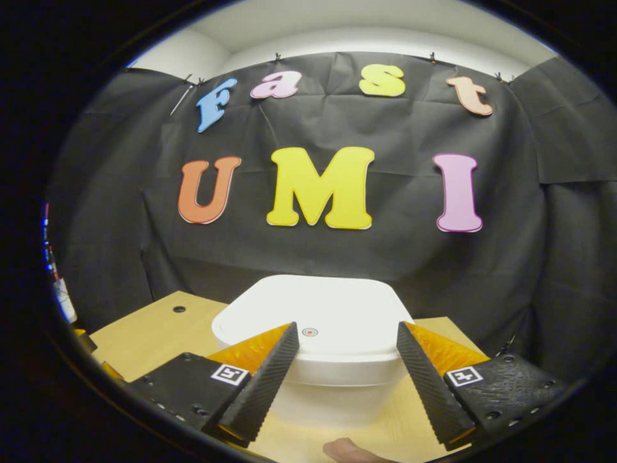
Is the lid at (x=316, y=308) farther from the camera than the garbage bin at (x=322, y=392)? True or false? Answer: true
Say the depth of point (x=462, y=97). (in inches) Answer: 18.6 inches
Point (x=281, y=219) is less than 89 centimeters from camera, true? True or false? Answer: true
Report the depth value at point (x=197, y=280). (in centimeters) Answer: 76.4 centimeters
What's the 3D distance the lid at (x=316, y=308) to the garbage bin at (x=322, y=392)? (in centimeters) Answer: 10.7 centimeters
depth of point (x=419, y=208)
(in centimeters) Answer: 55.9 centimeters
